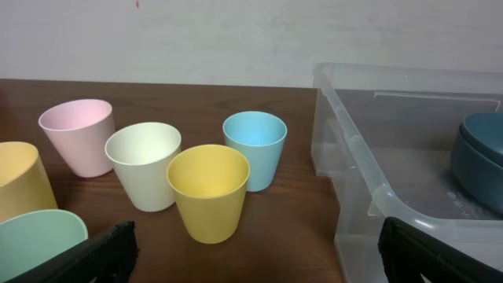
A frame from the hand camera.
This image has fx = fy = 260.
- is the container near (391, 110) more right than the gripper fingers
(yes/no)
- yes
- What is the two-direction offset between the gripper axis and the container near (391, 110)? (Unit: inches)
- right: 8 in, then down: 2 in
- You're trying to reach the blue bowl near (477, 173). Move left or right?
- right
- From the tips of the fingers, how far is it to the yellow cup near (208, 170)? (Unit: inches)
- approximately 7 in
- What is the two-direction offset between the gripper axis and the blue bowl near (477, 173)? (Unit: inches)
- right: 11 in, then down: 4 in
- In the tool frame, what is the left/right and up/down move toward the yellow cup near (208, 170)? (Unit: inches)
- left: 2 in, then down: 3 in
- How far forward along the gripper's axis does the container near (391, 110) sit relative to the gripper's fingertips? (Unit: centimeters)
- approximately 29 cm
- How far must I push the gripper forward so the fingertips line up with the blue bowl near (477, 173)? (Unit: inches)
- approximately 7 in
